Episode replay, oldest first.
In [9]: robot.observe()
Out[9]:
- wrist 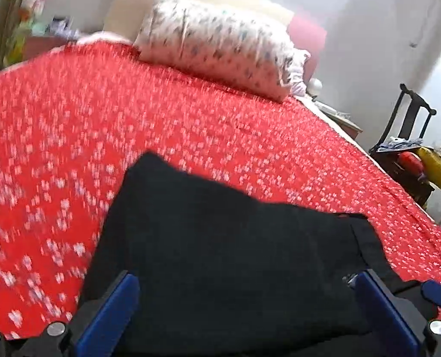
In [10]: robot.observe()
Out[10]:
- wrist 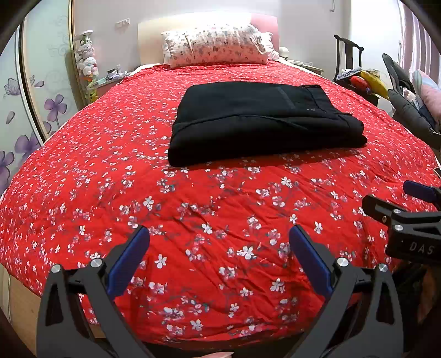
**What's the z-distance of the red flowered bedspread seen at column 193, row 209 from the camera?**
5.3in

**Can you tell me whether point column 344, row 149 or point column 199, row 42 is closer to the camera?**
point column 344, row 149

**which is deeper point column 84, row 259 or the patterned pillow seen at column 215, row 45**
the patterned pillow seen at column 215, row 45

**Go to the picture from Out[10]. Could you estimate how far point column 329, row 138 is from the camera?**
7.1in

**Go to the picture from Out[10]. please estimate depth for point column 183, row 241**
4.7in

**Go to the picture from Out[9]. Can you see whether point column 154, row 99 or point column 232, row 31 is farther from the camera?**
point column 232, row 31

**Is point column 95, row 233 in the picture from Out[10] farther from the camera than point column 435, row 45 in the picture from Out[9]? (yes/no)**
no

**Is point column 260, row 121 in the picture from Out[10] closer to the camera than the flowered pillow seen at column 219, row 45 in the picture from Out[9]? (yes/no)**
yes

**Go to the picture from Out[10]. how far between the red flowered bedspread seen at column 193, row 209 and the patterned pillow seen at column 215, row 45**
44.1in

